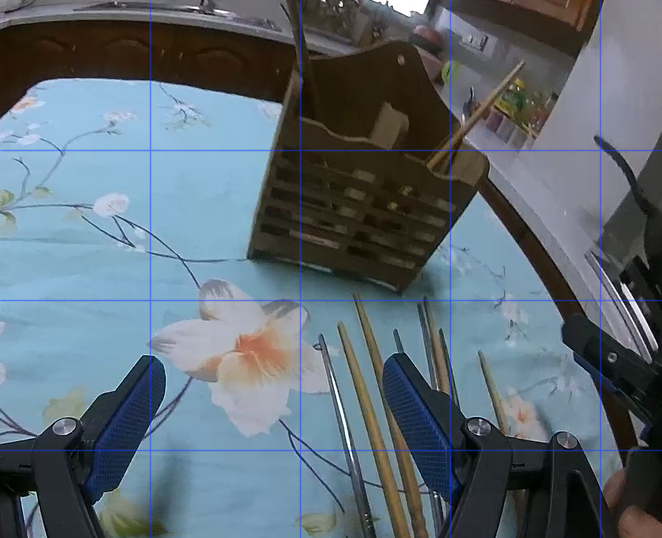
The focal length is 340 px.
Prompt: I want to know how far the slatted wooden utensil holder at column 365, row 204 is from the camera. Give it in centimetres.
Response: ~22.9 centimeters

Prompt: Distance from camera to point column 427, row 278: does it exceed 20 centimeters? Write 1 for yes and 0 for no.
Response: 1

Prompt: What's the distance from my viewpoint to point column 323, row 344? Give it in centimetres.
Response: ~22.5 centimeters

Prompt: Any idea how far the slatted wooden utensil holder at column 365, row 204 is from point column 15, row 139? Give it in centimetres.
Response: ~37.7 centimeters

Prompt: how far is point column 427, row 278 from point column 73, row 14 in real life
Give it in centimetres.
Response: ~131.4 centimeters

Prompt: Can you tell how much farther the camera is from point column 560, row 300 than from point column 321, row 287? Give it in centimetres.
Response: ~17.0 centimeters

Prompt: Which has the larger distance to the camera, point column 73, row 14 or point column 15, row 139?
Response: point column 73, row 14

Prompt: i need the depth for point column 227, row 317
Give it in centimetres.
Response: ~20.9 centimeters

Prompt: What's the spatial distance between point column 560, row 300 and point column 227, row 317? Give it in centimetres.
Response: ~47.5 centimeters

